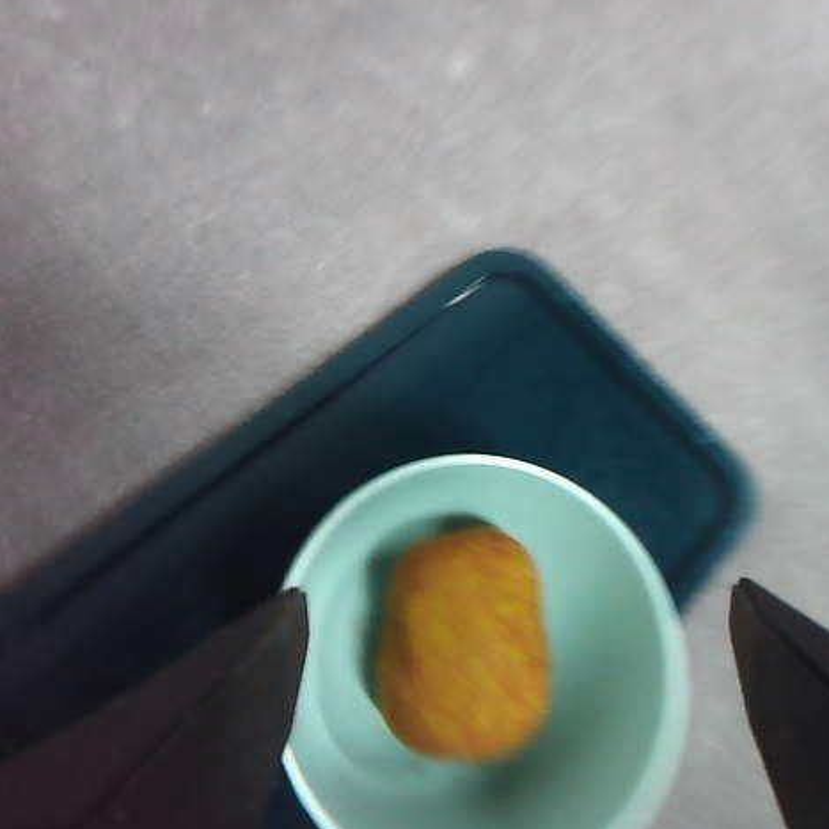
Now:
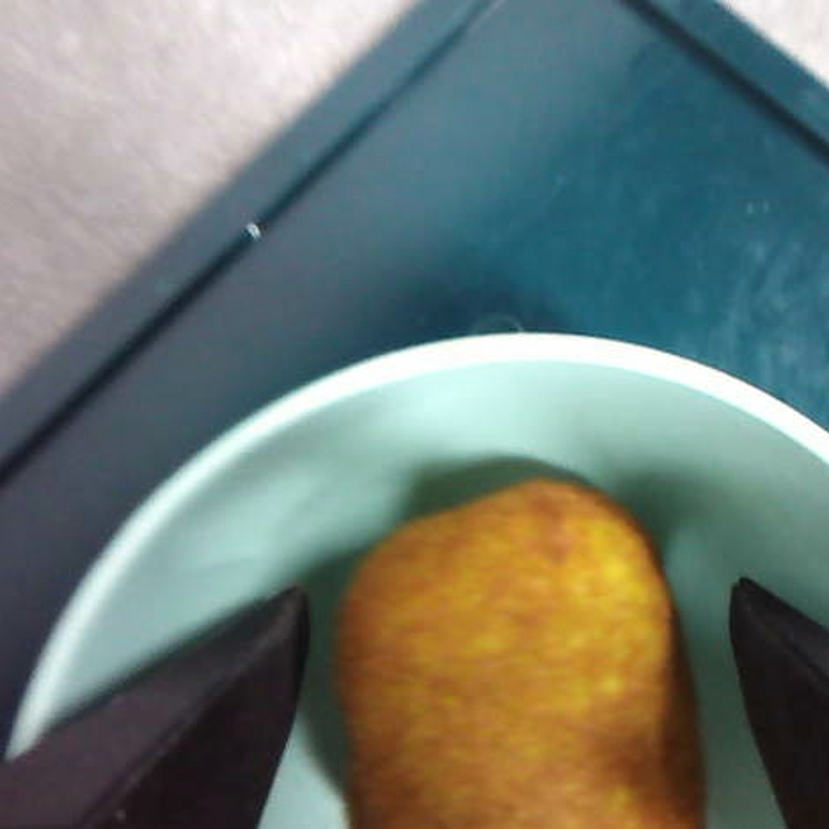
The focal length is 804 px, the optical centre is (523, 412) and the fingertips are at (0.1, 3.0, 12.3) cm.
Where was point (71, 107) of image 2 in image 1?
[244, 311]
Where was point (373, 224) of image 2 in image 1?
[403, 392]
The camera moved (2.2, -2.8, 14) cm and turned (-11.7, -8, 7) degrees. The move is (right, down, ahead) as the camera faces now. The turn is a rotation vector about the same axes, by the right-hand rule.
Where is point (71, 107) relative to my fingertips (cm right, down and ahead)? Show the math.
In image 1: (244, 311)
Lens distortion: small
Corrected for the turn = (244, 311) rotated by (11.7, 8, -7) degrees = (336, 174)
Shift in x = 336 − 71 = 265 px
Pixels from centre = 336 − 523 = -187 px
Depth = (focal length × move right − pixels from centre × move ahead) ÷ shift = (804 × 2.2 − (-187) × 14) ÷ 265 = (1768.8 − (-2618)) ÷ 265 = 4386.8 ÷ 265 = 16.6 cm
Right of the camera = (x − centre x) × depth ÷ focal length = (71 − 523) × 16.6 ÷ 804 = -9.3 cm
Down from the camera = (y − centre y) × depth ÷ focal length = (107 − 412) × 16.6 ÷ 804 = -6.3 cm
From the fingertips = (right, down, depth) − fingertips = (-9.3, -6.3, 16.6) − (0.1, 3.0, 12.3) = (-9.4, -9.3, 4.3) cm
Is that point where the fingertips would close? no
